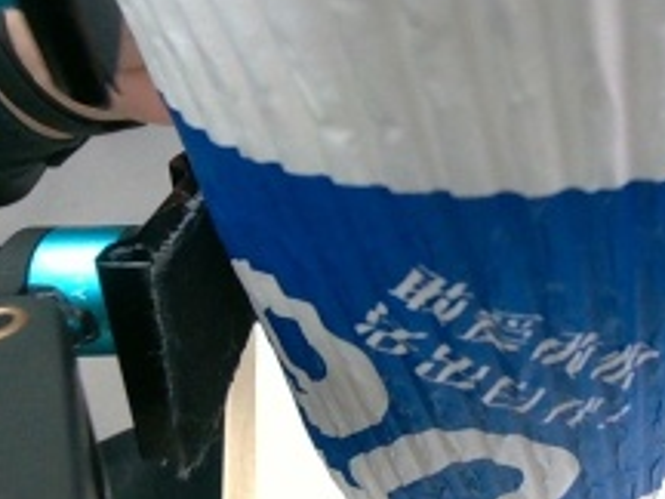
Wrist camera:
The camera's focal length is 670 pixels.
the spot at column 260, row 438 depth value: 10.5 inches.
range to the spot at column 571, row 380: 2.7 inches.
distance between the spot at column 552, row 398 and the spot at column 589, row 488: 0.8 inches.
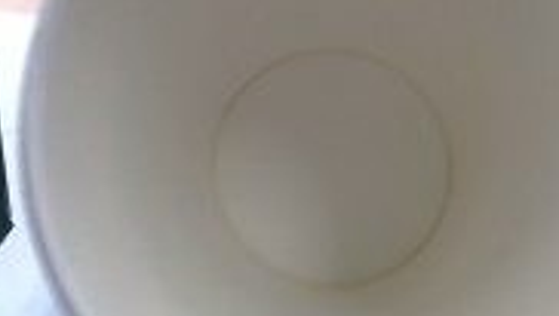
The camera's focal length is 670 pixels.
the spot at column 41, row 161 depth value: 3.4 inches.
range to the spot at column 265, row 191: 5.9 inches.
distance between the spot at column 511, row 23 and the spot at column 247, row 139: 2.5 inches.
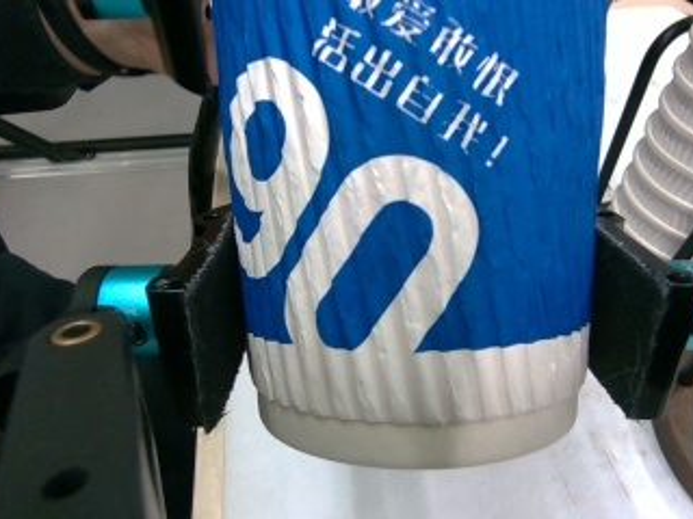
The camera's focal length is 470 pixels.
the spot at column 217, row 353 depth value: 3.4 inches.
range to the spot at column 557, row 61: 2.7 inches.
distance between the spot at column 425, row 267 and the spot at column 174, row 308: 1.6 inches.
